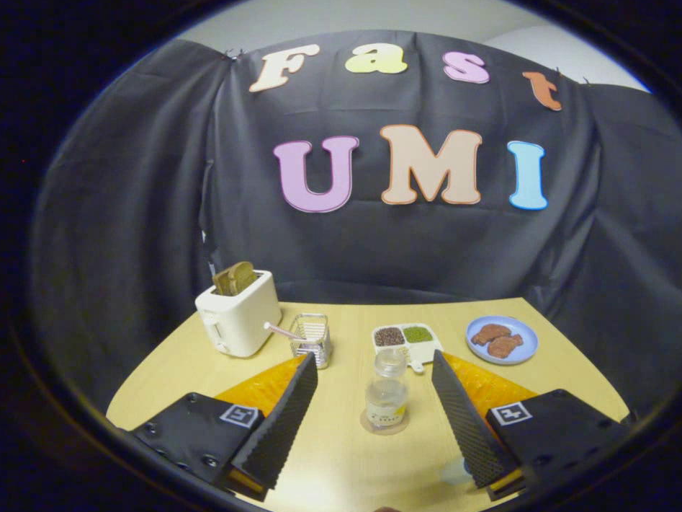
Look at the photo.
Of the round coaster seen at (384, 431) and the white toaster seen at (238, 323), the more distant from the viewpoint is the white toaster.
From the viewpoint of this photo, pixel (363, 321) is 23.4 in away.
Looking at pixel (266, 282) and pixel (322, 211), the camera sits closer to pixel (266, 282).
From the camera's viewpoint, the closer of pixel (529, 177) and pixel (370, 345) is pixel (370, 345).
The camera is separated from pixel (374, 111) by 25.9 in.
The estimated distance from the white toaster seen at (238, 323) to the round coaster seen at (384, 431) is 13.8 in.
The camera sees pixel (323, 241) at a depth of 32.2 in.
